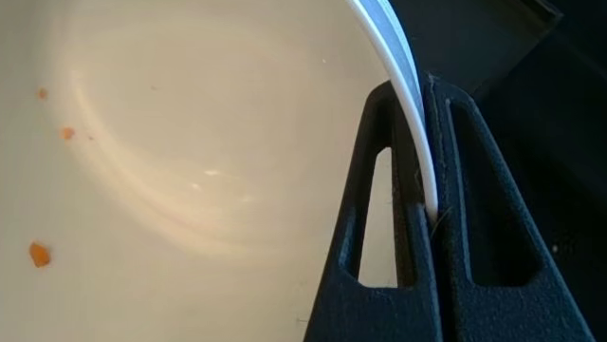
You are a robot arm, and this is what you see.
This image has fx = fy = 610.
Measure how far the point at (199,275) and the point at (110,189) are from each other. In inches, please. Best guess: 1.3 inches.
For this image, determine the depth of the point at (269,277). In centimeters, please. It's 17.1 centimeters away.
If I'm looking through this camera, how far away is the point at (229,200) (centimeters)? I'd say 17.5 centimeters.
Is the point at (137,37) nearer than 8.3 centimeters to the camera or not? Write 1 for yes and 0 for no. 0
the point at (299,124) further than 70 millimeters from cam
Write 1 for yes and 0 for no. 1
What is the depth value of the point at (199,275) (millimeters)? Approximately 173 millimeters.
